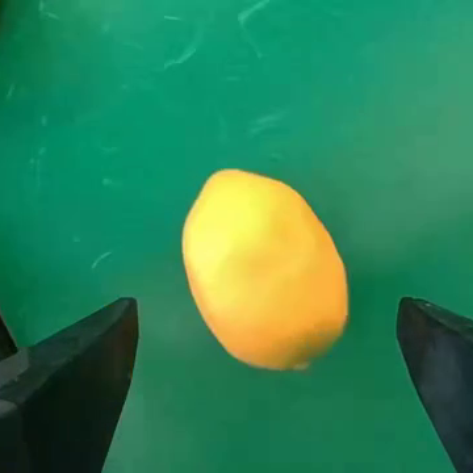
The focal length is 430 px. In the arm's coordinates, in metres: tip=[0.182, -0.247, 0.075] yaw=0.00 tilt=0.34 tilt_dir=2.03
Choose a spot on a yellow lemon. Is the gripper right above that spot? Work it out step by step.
Yellow lemon: at (264, 271)
Where the gripper would land: (276, 296)
Error right in the picture ≈ -0.004 m
Error up in the picture ≈ 0.008 m
Picture right, in the arm's axes = (cos(yaw), sin(yaw)) = (cos(0.00), sin(0.00)) = (1.000, 0.000)
Picture up, in the arm's axes = (-sin(yaw), cos(yaw)) = (0.000, 1.000)
Move = error right · picture right + error up · picture up = -0.004 · (1.000, 0.000) + 0.008 · (0.000, 1.000) = (-0.004, 0.008) m
Goal = tip + move = (0.182, -0.247) + (-0.004, 0.008) = (0.178, -0.239) m
Distance to move = √((-0.004)² + 0.008²) = 0.009 m
Lined up (within 0.02 m)? 0.009 < 0.02, so yes
